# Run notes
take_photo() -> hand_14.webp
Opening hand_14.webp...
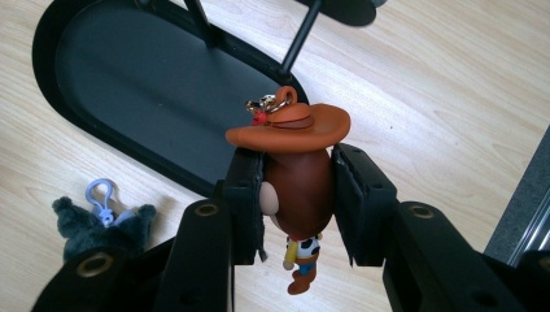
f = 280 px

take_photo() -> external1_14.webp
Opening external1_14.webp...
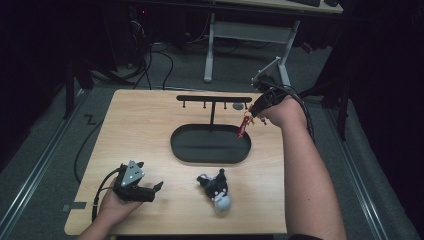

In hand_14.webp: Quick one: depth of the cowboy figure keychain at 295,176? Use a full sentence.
From where the picture was taken, the cowboy figure keychain at 295,176 is about 9.2 cm away.

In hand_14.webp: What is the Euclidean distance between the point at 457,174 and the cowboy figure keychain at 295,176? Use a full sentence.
The direct distance between the point at 457,174 and the cowboy figure keychain at 295,176 works out to 29.7 cm.

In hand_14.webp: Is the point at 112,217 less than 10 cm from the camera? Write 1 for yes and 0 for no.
0

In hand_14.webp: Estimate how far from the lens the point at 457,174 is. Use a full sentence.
The estimated depth of the point at 457,174 from the camera is 31.3 cm.

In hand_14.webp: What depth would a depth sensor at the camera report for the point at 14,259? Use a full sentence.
Looking through the camera, the point at 14,259 is about 30.5 cm away.

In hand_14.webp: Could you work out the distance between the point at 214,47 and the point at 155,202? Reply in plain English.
Straight-line distance, the point at 214,47 to the point at 155,202: 18.1 cm.

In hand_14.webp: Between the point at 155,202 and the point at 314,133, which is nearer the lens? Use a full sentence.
Comparing the point at 314,133 and the point at 155,202, the smaller distance from the camera belongs to the point at 314,133.

